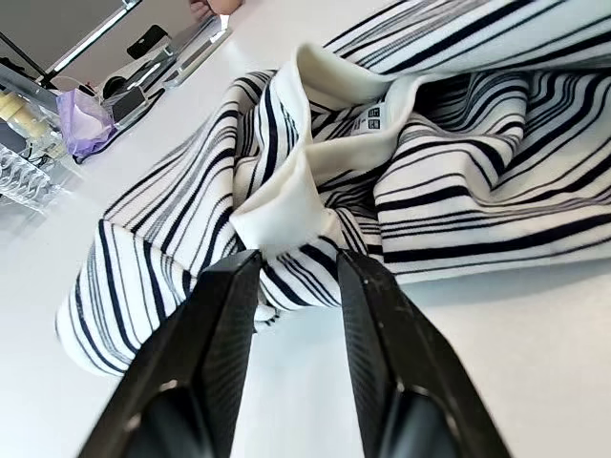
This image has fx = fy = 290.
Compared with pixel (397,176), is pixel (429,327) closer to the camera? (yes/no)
Yes.
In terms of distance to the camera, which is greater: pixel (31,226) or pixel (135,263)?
Pixel (31,226).
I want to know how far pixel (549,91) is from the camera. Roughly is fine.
Approx. 11 cm.
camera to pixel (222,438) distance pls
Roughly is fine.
Approx. 6 cm.
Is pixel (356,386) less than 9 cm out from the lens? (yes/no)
Yes.
